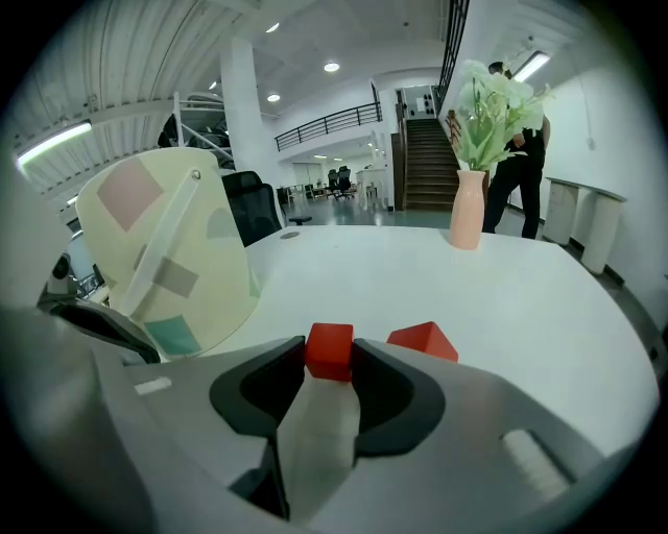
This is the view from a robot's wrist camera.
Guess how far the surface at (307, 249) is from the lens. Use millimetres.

323 millimetres.

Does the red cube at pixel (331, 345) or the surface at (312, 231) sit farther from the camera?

The surface at (312, 231).

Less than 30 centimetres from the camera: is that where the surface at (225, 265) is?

Yep.

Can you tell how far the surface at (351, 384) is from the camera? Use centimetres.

9.6 centimetres.

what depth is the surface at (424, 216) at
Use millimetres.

2172 millimetres.

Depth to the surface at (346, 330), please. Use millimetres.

114 millimetres.

